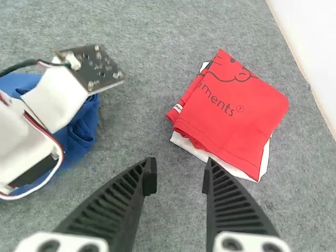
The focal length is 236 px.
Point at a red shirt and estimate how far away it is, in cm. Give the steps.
Pixel: (231, 112)
Opposite edges: (187, 89), (269, 148)
Size in pixels = sqrt((269 - 187)^2 + (148 - 89)^2) = 101 px
Actual size ≈ 16.9 cm
Distance = focal length * actual size / size in pixels = 236 * 16.9 / 101 = 39.5 cm
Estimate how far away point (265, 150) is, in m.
0.390
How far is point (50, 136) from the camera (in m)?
0.165
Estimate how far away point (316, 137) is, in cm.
44.3
